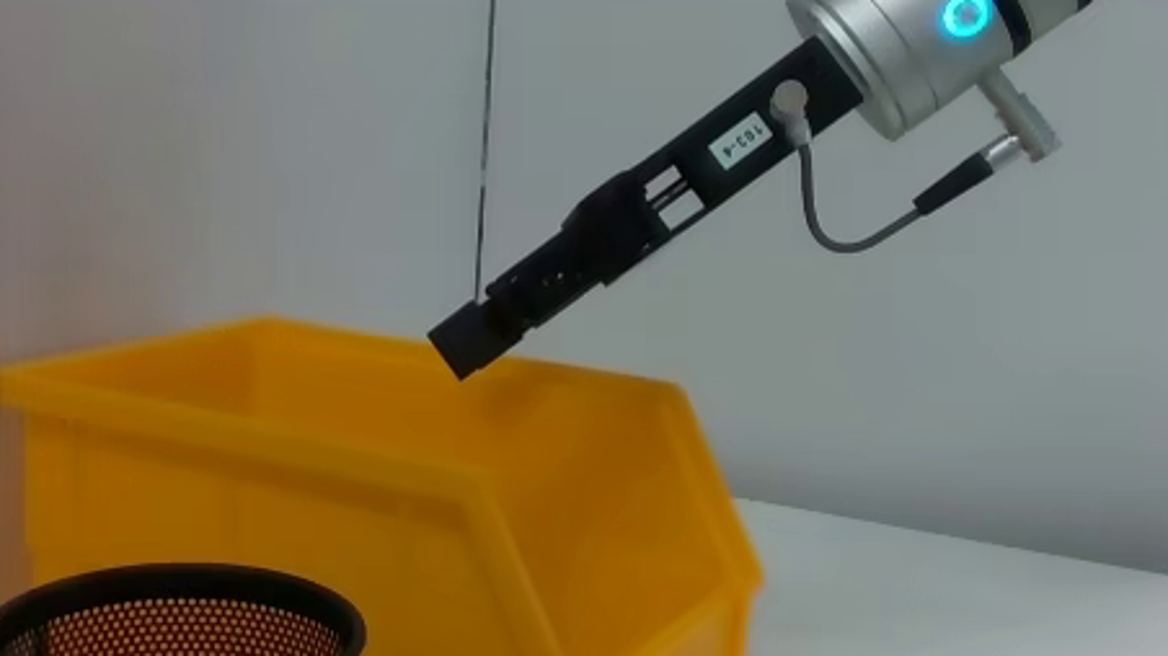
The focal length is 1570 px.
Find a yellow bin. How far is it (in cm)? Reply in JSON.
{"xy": [536, 515], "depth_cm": 55.4}
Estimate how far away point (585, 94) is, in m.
0.85
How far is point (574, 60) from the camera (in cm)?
85.4
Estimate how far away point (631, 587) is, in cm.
53.4
